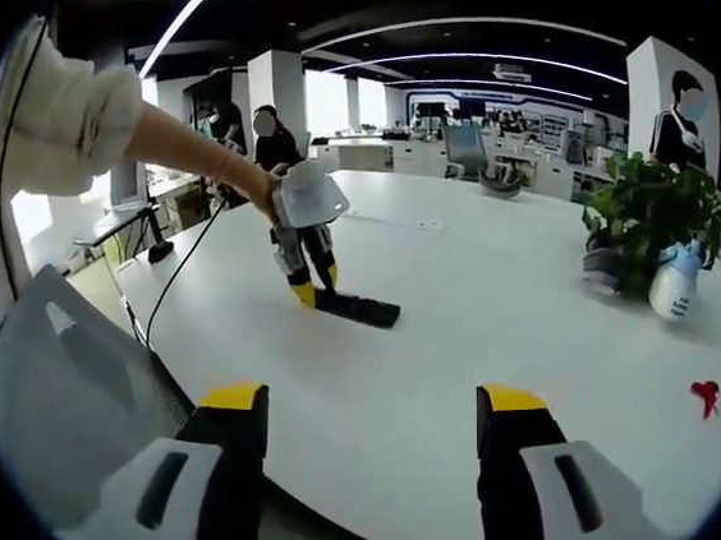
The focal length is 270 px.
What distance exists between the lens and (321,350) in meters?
0.32

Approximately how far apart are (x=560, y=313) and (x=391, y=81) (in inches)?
256.25

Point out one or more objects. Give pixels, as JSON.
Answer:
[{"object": "white spray bottle", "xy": [673, 285]}, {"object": "potted plant", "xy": [651, 211]}]

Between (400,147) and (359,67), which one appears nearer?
(400,147)

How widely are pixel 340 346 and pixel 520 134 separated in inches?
136.46

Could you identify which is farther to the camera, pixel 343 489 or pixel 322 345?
pixel 322 345

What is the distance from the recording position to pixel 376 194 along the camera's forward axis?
884mm

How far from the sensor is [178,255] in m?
0.59

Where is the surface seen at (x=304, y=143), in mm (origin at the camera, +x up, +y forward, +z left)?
(1418, 2739, 637)

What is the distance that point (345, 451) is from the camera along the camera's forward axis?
0.20 m

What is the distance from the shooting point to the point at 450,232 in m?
0.58

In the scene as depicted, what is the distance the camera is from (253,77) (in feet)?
11.55

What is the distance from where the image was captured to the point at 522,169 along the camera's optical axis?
7.252ft

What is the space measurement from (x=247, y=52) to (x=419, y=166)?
371.5cm

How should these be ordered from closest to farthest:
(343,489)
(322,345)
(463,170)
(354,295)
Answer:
(343,489), (322,345), (354,295), (463,170)

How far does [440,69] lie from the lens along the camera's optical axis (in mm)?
4632

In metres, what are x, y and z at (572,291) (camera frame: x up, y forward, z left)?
(-0.039, 0.355, -0.362)

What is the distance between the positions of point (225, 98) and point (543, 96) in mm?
6056
